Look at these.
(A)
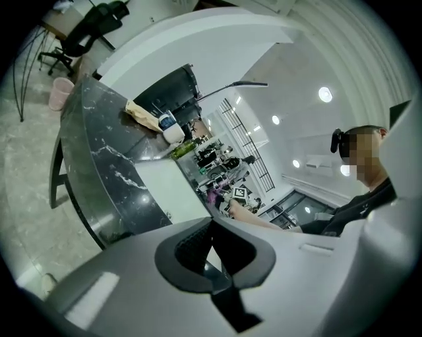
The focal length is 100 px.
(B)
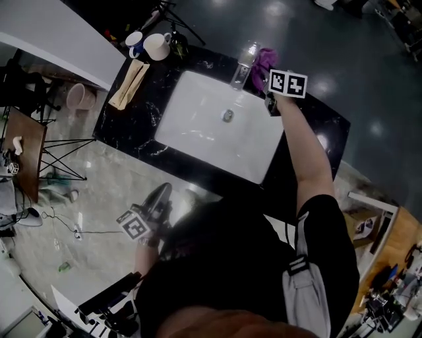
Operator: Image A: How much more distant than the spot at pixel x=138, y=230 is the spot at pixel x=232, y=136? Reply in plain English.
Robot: The gap is 18.3 ft.
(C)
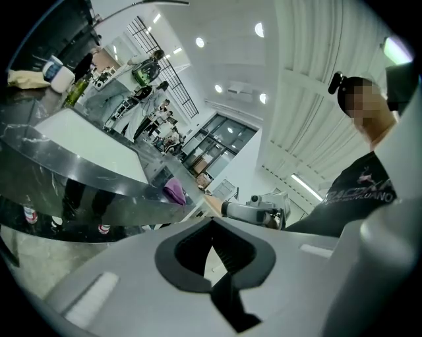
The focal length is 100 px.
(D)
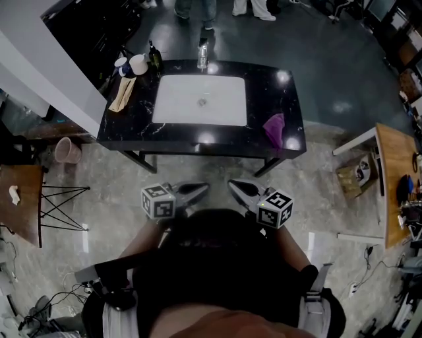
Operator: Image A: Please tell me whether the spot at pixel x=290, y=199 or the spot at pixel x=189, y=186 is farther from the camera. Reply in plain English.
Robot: It would be the spot at pixel x=290, y=199.
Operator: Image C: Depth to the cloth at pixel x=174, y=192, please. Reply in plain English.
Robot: About 1.4 ft from the camera.
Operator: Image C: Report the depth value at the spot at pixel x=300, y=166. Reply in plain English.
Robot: Maybe 7.2 ft.
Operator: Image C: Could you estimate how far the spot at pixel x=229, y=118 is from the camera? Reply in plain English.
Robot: I'd say 19.1 ft.
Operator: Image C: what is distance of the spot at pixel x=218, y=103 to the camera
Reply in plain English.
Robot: Somewhere near 18.3 ft.
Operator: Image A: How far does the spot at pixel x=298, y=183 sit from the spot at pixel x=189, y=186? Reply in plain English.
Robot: Just about 22.0 ft.
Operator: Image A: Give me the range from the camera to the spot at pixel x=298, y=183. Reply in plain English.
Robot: 15.3 ft or so.
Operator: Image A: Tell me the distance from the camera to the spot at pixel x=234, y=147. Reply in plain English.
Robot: Close to 18.9 ft.
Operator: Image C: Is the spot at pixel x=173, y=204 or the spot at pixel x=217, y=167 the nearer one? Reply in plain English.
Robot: That would be the spot at pixel x=173, y=204.
